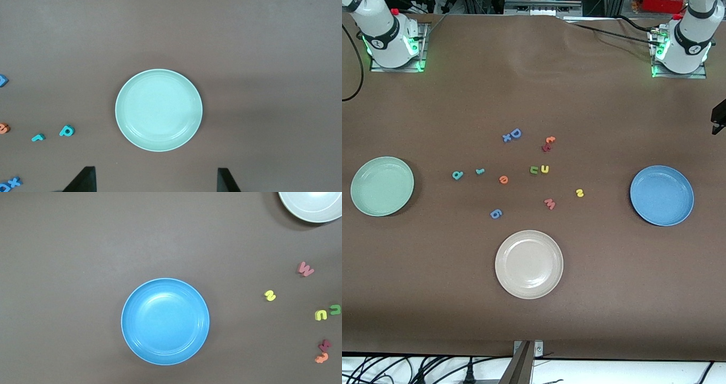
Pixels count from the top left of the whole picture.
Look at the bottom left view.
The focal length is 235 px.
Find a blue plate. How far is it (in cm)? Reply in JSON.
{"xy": [166, 321], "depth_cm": 54.0}
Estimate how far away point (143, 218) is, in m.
0.513
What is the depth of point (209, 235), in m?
0.522
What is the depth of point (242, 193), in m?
0.512
